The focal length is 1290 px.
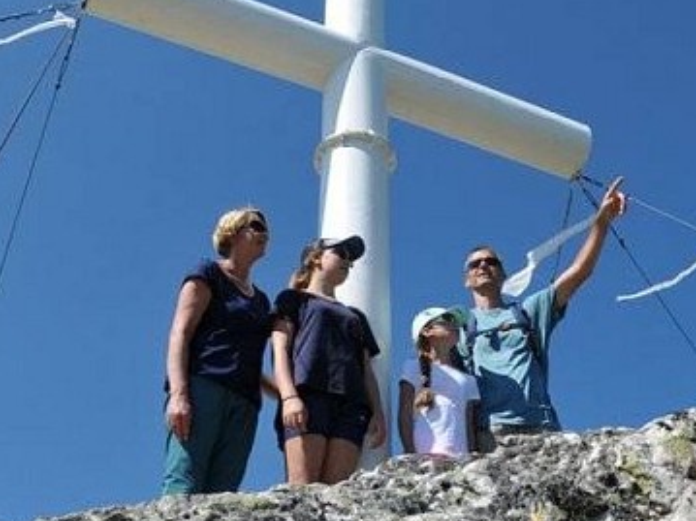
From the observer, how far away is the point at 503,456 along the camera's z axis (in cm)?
528

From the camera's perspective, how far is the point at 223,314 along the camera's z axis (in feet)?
20.7

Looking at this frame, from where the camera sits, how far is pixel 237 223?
670 cm

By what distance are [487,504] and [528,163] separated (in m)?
5.18

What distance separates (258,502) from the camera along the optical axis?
4.20 m

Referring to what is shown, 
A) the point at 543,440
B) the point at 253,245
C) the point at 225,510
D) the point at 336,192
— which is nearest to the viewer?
the point at 225,510

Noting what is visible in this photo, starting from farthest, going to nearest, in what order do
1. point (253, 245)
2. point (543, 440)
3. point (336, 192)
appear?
point (336, 192) > point (253, 245) > point (543, 440)

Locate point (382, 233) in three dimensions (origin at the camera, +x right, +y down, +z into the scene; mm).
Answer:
(221, -170, 8103)

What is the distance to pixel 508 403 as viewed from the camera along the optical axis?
275 inches

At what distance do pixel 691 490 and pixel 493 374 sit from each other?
2164 mm

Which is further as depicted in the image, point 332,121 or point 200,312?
point 332,121

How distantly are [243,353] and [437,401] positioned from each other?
1.11 metres

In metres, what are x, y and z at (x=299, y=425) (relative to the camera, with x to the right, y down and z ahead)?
(-0.22, 0.77, 6.07)

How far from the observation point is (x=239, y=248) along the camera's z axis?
670 cm

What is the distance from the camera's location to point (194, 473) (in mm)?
5923

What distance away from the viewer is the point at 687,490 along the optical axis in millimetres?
5067

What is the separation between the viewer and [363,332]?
6553 millimetres

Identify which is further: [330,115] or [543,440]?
[330,115]

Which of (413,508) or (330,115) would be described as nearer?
(413,508)

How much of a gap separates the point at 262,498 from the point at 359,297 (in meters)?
3.55

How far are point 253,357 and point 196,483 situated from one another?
71cm

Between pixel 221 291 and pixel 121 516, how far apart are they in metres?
2.45

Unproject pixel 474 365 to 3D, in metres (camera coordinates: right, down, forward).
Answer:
(0.71, 0.59, 7.24)
